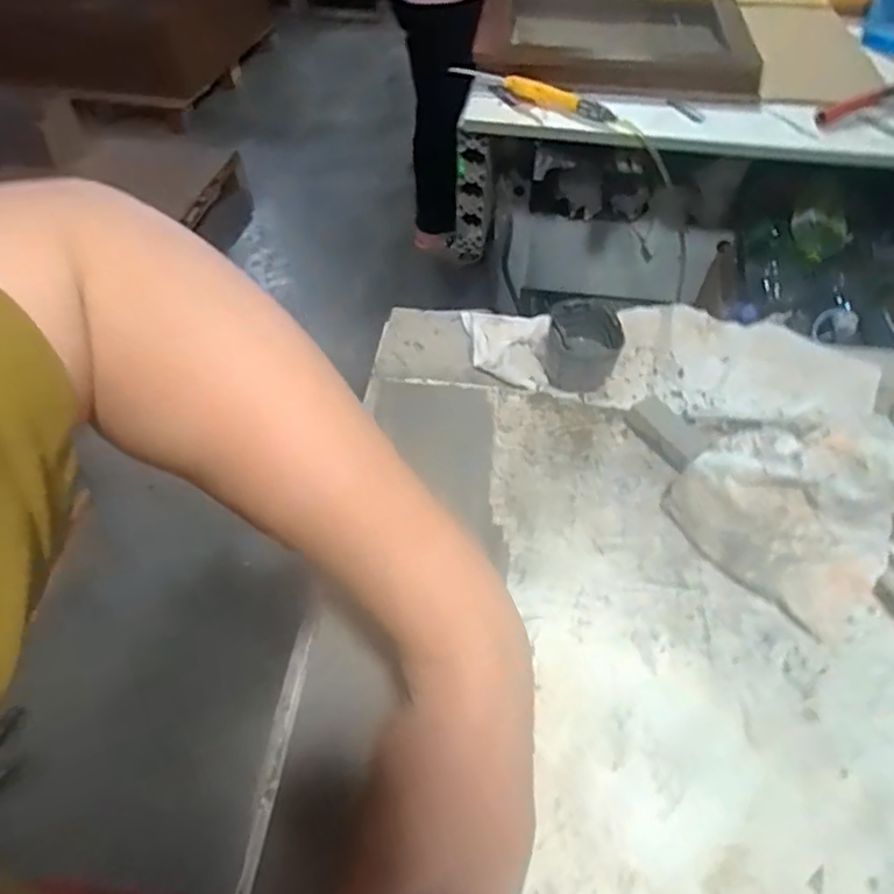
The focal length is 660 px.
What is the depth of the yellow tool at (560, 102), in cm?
106.8
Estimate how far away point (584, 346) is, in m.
0.584
